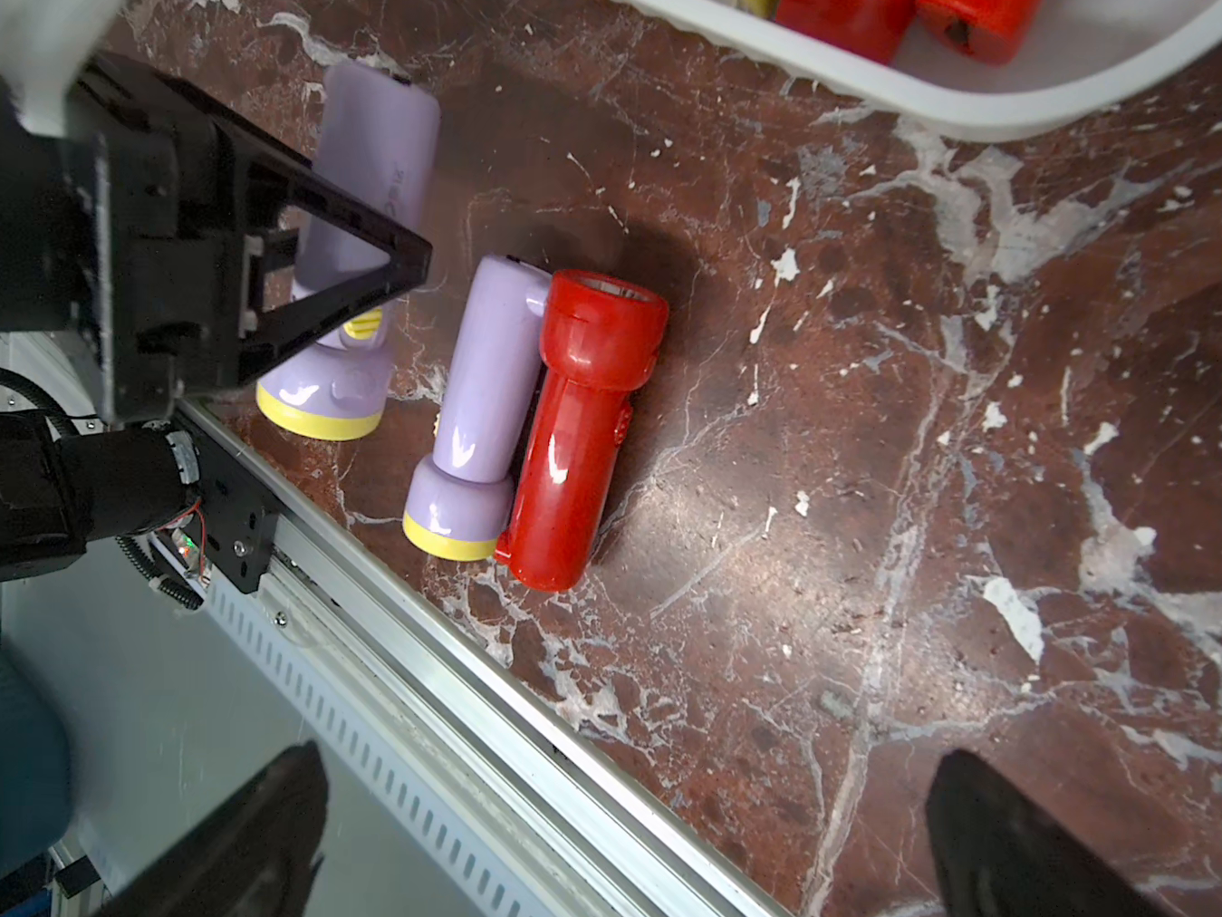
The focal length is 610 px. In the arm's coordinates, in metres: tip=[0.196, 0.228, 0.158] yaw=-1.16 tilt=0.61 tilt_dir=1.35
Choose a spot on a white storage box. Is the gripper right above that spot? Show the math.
White storage box: at (995, 116)
Where the gripper would land: (826, 525)
Error right in the picture ≈ 0.045 m
Error up in the picture ≈ 0.108 m
Picture right, in the arm's axes = (cos(yaw), sin(yaw)) = (cos(-1.16), sin(-1.16)) = (0.399, -0.917)
Picture up, in the arm's axes = (-sin(yaw), cos(yaw)) = (0.917, 0.399)
Move = error right × picture right + error up × picture up = 0.045 × (0.399, -0.917) + 0.108 × (0.917, 0.399) = (0.117, 0.002) m
New position = tip + move = (0.196, 0.228) + (0.117, 0.002) = (0.313, 0.230) m
Distance to move = √(0.117² + 0.002²) = 0.117 m
Lined up (within 0.02 m)? 0.117 ≥ 0.02, so no
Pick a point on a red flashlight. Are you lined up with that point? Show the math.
Red flashlight: at (580, 440)
Where the gripper would land: (826, 525)
Error right in the picture ≈ -0.085 m
Error up in the picture ≈ 0.027 m
Picture right, in the arm's axes = (cos(yaw), sin(yaw)) = (cos(-1.16), sin(-1.16)) = (0.399, -0.917)
Picture up, in the arm's axes = (-sin(yaw), cos(yaw)) = (0.917, 0.399)
Move = error right × picture right + error up × picture up = -0.085 × (0.399, -0.917) + 0.027 × (0.917, 0.399) = (-0.009, 0.089) m
New position = tip + move = (0.196, 0.228) + (-0.009, 0.089) = (0.187, 0.317) m
Distance to move = √((-0.009)² + 0.089²) = 0.089 m
Lined up (within 0.02 m)? 0.089 ≥ 0.02, so no
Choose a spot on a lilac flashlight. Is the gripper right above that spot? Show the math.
Lilac flashlight: at (373, 151)
Where the gripper would land: (826, 525)
Error right in the picture ≈ -0.127 m
Error up in the picture ≈ 0.119 m
Picture right, in the arm's axes = (cos(yaw), sin(yaw)) = (cos(-1.16), sin(-1.16)) = (0.399, -0.917)
Picture up, in the arm's axes = (-sin(yaw), cos(yaw)) = (0.917, 0.399)
Move = error right × picture right + error up × picture up = -0.127 × (0.399, -0.917) + 0.119 × (0.917, 0.399) = (0.058, 0.164) m
New position = tip + move = (0.196, 0.228) + (0.058, 0.164) = (0.254, 0.392) m
Distance to move = √(0.058² + 0.164²) = 0.174 m
Lined up (within 0.02 m)? 0.174 ≥ 0.02, so no
